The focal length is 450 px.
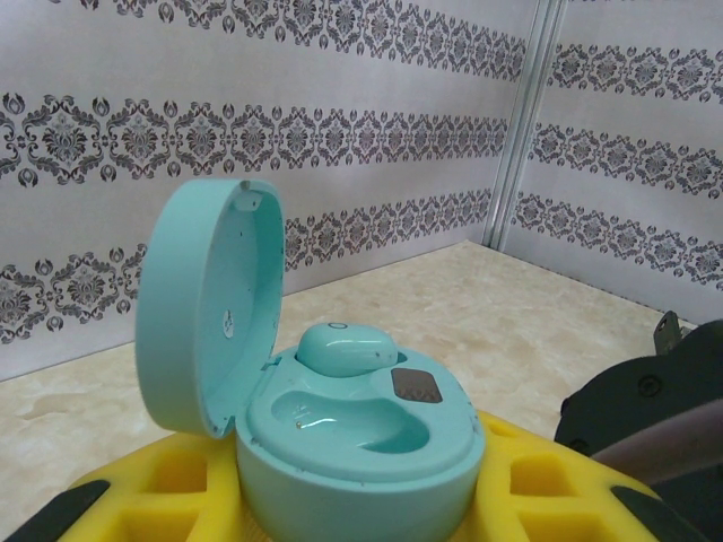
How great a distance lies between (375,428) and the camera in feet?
0.24

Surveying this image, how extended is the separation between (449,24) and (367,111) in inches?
7.59

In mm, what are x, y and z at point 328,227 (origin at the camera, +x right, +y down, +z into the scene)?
(-35, -64, 607)

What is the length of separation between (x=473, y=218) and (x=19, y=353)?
2.471 ft

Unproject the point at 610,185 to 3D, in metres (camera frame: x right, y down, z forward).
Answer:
(0.449, -0.156, 0.771)

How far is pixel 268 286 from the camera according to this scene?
0.10m

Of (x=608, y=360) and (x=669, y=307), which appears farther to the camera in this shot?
(x=669, y=307)

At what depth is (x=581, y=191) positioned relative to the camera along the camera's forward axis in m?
0.81

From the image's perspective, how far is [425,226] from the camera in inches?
30.44

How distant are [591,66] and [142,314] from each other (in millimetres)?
895

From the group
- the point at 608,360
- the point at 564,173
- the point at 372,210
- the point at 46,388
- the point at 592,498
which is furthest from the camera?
the point at 564,173

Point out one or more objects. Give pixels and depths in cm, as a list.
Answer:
- teal charging case (362, 451): 5.8 cm

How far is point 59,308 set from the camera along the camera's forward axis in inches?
15.72

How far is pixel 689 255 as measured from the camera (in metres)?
0.71

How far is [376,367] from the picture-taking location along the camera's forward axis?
0.285ft

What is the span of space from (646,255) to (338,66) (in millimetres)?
608

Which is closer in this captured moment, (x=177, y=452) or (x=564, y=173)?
(x=177, y=452)

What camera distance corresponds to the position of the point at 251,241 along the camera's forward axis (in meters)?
0.09
